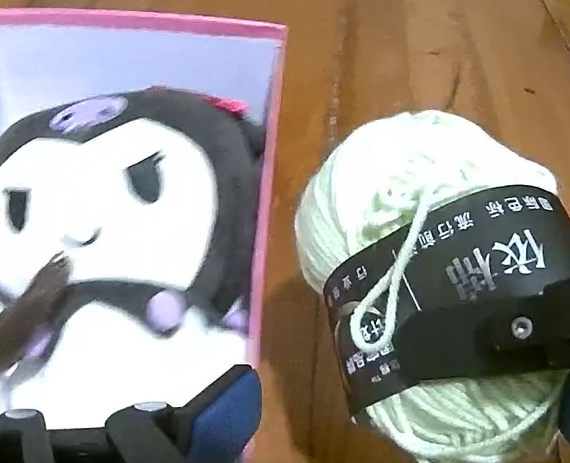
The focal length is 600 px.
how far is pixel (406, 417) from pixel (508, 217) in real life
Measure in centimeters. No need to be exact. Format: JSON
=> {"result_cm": 6}
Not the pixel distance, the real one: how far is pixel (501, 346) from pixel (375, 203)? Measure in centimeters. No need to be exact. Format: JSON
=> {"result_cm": 6}
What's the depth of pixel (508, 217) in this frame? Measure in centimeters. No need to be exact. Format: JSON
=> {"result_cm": 15}
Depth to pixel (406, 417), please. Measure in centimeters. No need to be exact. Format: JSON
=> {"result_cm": 15}
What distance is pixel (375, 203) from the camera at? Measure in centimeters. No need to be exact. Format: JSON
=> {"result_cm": 18}
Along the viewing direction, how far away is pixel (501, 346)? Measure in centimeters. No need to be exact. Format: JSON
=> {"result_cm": 13}
